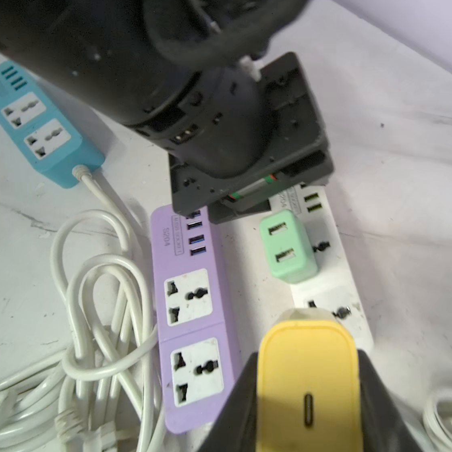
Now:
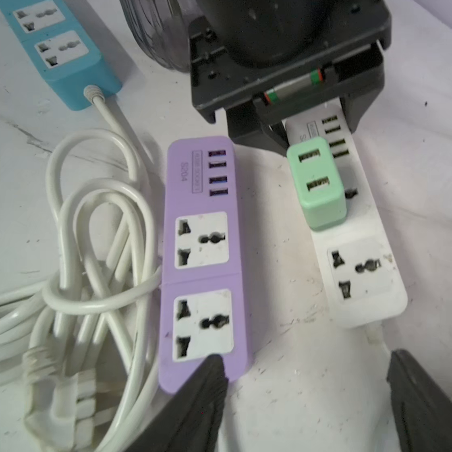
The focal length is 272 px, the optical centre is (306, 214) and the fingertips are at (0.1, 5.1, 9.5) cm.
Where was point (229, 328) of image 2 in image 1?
[218, 372]
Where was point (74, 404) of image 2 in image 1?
out of view
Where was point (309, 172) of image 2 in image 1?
[277, 245]
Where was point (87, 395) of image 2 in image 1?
[109, 445]
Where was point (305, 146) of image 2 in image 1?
[273, 220]
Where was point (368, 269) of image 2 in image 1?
[339, 317]
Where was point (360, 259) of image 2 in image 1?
[332, 308]
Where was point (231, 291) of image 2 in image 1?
[217, 339]
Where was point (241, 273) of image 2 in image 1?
[225, 321]
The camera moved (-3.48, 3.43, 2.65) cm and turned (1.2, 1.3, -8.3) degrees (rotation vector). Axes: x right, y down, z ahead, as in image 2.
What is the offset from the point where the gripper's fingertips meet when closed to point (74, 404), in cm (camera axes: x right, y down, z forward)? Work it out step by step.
In image 1: out of view, so can't triangulate
Depth by eye ≈ 14.5 cm
Right of the camera ≈ -12.4 cm
Down from the camera ≈ 9.5 cm
From the fingertips = (right, down, depth) - fingertips = (-12.4, 9.5, 14.5) - (0.1, 5.1, 9.5) = (-12.5, 4.4, 5.0) cm
Between the fingers? no
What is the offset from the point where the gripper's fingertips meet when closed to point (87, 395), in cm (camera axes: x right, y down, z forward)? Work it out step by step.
In image 1: (109, 445)
Lens distortion: small, but non-square pixels can throw off triangulation
Depth by eye ≈ 14.8 cm
Right of the camera ≈ -12.0 cm
Down from the camera ≈ 9.2 cm
From the fingertips = (right, down, depth) - fingertips = (-12.0, 9.2, 14.8) - (0.1, 5.1, 9.5) = (-12.1, 4.1, 5.3) cm
Between the fingers? no
